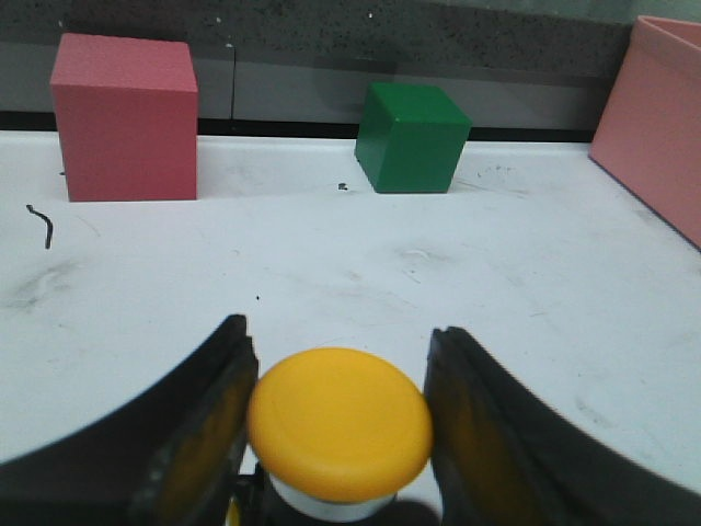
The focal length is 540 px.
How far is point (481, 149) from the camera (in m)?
0.397
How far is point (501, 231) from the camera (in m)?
0.315
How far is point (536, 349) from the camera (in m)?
0.242
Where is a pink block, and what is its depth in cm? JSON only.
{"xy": [125, 92], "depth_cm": 23.6}
